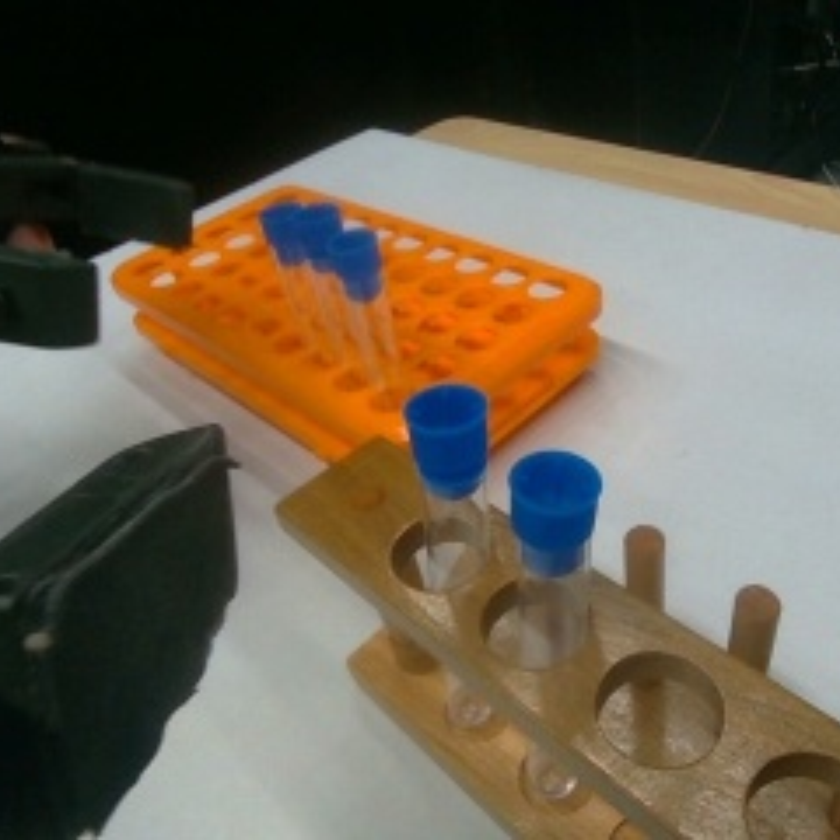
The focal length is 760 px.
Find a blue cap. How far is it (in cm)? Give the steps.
Position in the image: (446, 411)
Edges: (442, 385), (451, 497)
Size in pixels = √((451 − 442)² + (497 − 385)²) = 112 px
True size ≈ 2.2 cm
Distance = focal length × true size / size in pixels = 760 × 2.2 / 112 = 14.9 cm
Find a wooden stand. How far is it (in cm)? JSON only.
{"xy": [705, 757], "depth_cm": 12.9}
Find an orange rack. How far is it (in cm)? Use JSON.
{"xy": [491, 309], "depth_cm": 31.9}
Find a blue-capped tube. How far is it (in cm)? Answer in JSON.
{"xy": [355, 246], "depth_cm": 24.1}
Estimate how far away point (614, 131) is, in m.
1.661
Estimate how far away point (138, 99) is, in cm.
107.1
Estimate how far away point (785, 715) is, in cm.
13.3
